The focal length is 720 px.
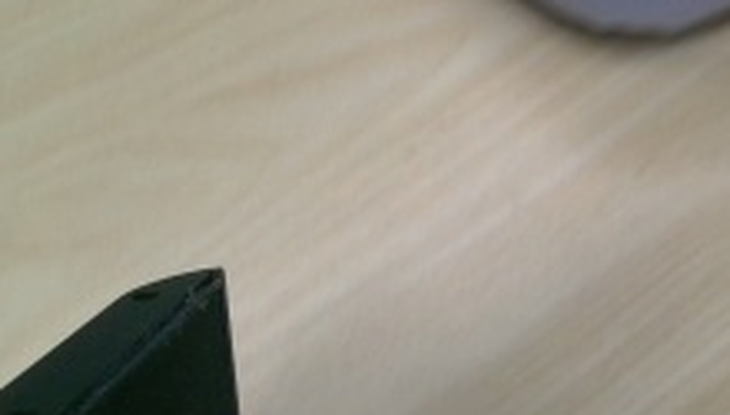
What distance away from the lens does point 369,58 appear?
0.595 ft

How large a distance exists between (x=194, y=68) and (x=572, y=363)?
0.117 m

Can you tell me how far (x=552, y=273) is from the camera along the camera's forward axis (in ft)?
0.465

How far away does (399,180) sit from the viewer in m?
0.160

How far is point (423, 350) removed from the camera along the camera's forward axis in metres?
0.138

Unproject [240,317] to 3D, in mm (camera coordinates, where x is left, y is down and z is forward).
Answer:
(24, 22, 149)

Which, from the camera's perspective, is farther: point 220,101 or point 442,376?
point 220,101

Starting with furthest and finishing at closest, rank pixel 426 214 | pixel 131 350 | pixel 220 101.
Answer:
pixel 220 101, pixel 426 214, pixel 131 350

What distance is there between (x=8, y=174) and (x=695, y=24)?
0.166 metres

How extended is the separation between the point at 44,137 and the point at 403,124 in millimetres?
84

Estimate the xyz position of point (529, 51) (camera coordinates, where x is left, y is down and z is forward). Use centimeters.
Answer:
(-4.0, -3.8, 17.5)

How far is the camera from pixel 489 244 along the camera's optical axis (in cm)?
14.8

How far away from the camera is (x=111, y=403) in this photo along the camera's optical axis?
2.82 inches

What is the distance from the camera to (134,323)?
0.083m

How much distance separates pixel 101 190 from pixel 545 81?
0.104 metres

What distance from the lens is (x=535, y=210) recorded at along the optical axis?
0.150 m

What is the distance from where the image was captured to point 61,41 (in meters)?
0.201

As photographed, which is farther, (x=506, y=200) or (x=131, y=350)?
(x=506, y=200)

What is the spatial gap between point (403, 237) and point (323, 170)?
0.084 ft

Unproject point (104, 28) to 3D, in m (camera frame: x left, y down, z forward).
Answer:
(0.065, -0.045, 0.202)

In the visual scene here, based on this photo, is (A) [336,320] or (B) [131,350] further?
(A) [336,320]

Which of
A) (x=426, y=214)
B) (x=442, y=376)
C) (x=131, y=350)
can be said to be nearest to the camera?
(x=131, y=350)

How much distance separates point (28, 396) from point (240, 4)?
146mm
